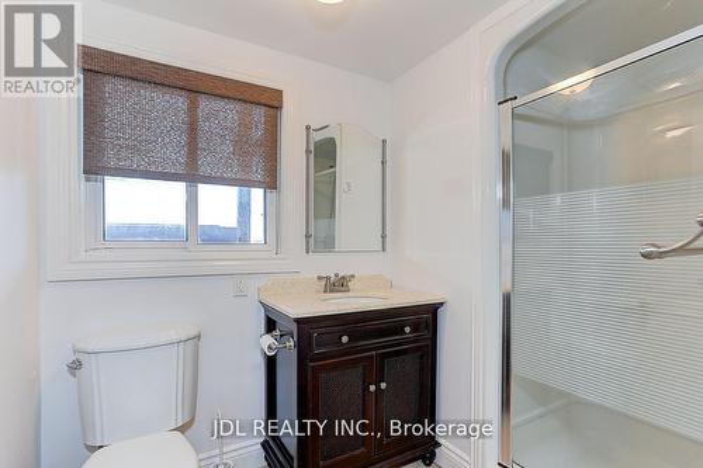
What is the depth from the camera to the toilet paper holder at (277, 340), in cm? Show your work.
Edges: (260, 345), (293, 336)
Real span parallel to the image plane ≈ 16.3 cm
Apparent span = √((293 − 260)² + (345 − 336)²) = 34 px
Focal length ≈ 360 px
Depth = focal length × real span ÷ apparent span = 360 × 16.3 ÷ 34 = 172.6 cm
